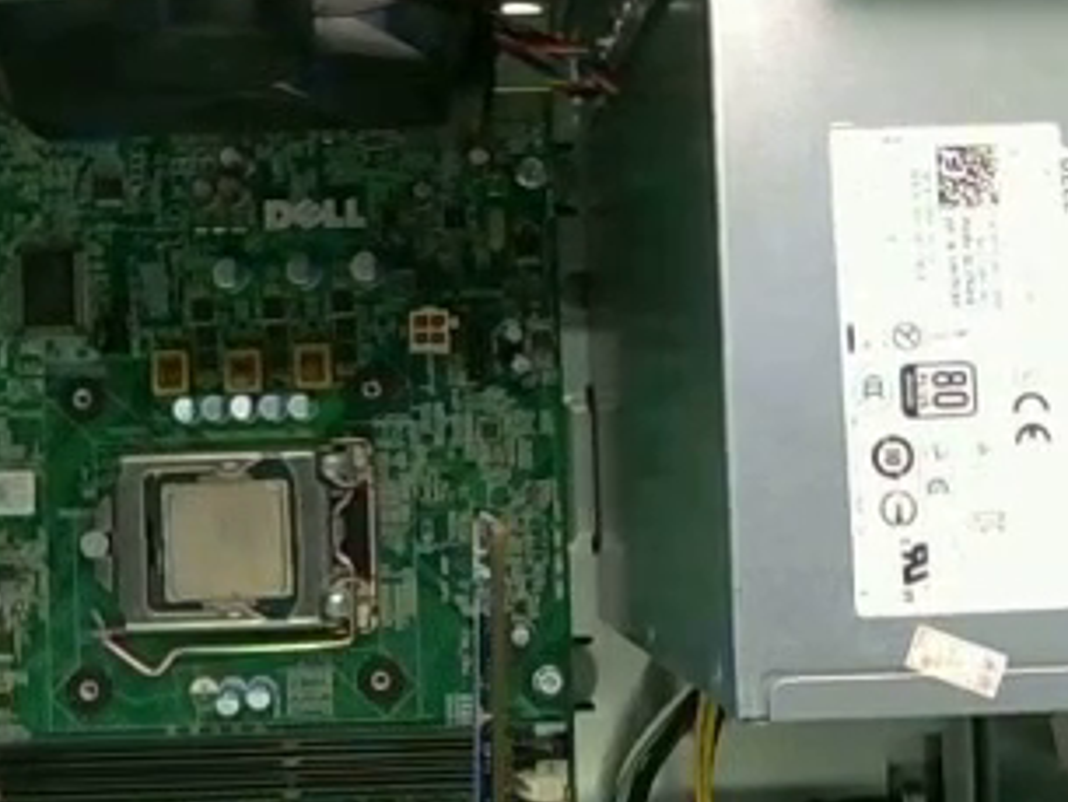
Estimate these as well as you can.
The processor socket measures 44 mm across.
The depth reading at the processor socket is 354 mm.
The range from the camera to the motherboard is 358 mm.
